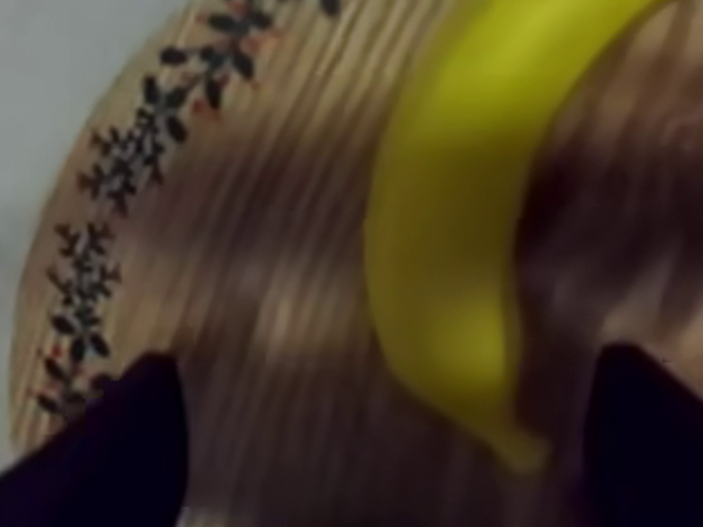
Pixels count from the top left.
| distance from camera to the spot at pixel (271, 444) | 0.25 m |
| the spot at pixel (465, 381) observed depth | 0.21 m |
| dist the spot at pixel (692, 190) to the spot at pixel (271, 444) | 0.14 m |
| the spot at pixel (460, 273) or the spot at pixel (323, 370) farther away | the spot at pixel (323, 370) |
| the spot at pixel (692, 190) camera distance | 0.22 m |
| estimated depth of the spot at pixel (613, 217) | 0.22 m |
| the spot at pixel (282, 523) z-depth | 0.25 m |
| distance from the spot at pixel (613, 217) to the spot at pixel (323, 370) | 0.09 m |
